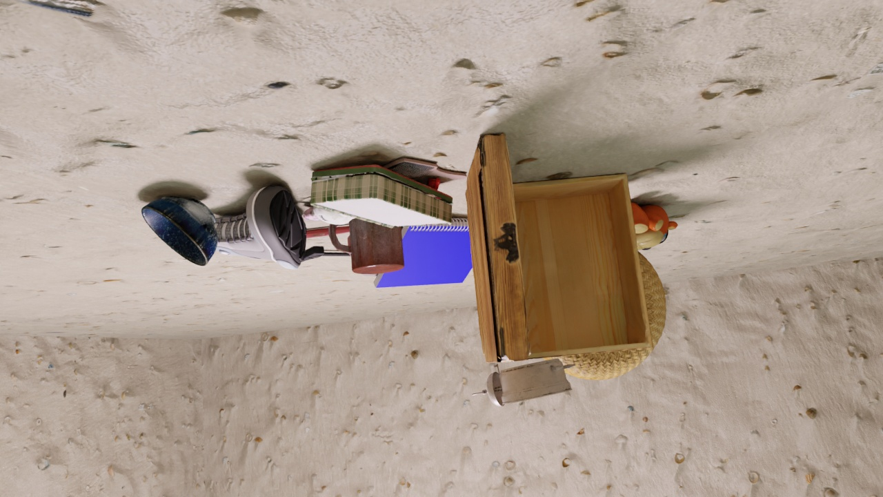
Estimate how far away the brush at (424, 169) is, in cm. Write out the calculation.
Opposite edges: (384, 165), (466, 176)
Physical span across the line of sight: about 11.3 cm
Apparent span = sqrt((466 - 384)^2 + (176 - 165)^2) = 83 px
Focal length: about 630 px
Depth = focal length * physical span / apparent span = 630 * 11.3 / 83 = 85.8 cm
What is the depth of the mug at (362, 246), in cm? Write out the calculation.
Opposite edges: (329, 237), (402, 237)
Physical span across the line of sight: about 12.1 cm
Apparent span = 402 - 329 = 73 px
Depth = focal length * physical span / apparent span = 630 * 12.1 / 73 = 104.4 cm
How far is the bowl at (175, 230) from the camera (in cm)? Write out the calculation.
Opposite edges: (150, 202), (212, 256)
Physical span across the line of sight: about 11.6 cm
Apparent span = sqrt((212 - 150)^2 + (256 - 202)^2) = 82 px
Depth = focal length * physical span / apparent span = 630 * 11.6 / 82 = 89.1 cm
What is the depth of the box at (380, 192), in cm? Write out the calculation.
Opposite edges: (311, 192), (452, 199)
Physical span across the line of sight: about 19.7 cm
Apparent span = sqrt((452 - 311)^2 + (199 - 192)^2) = 141 px
Depth = focal length * physical span / apparent span = 630 * 19.7 / 141 = 88.0 cm
